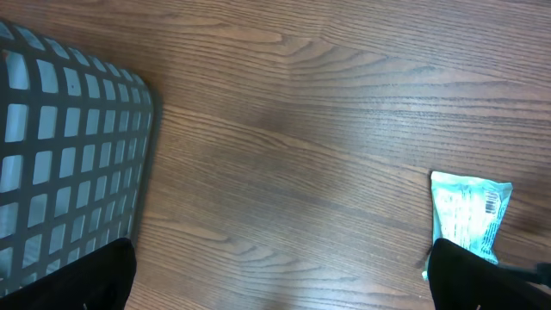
Distance from the claw tips to the teal packet is estimated at 33.5 cm.
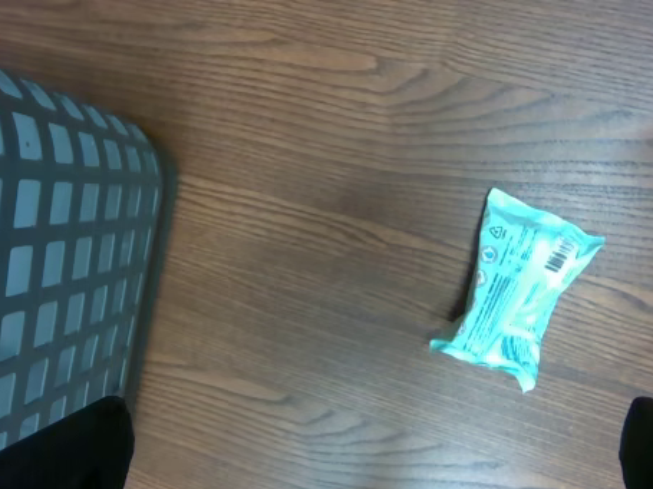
Distance from the claw tips to the teal packet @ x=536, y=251 is estimated at 26.2 cm.
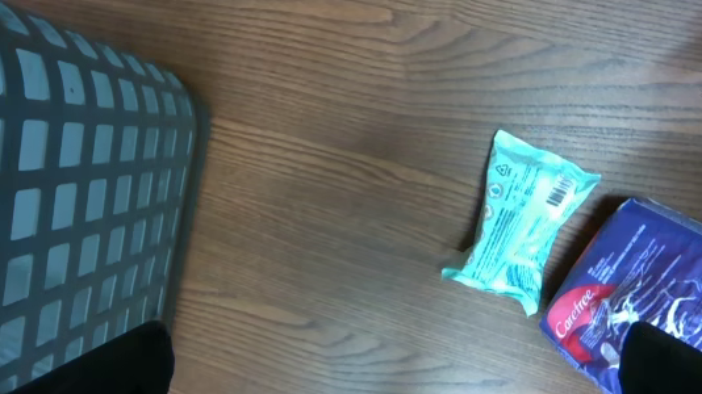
Distance from the claw tips to the purple pack is estimated at 23.7 cm.
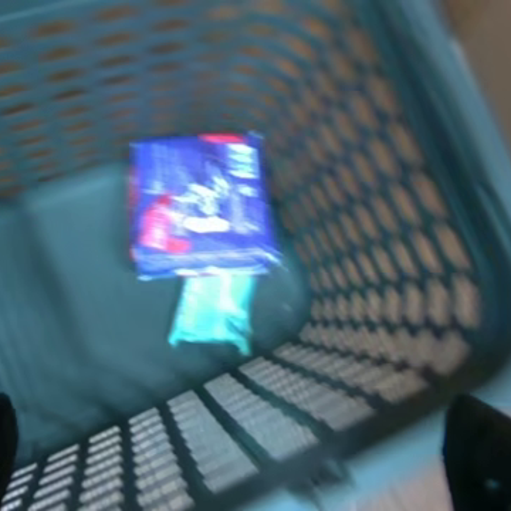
Distance from the claw tips to the purple pack is estimated at 29.6 cm.
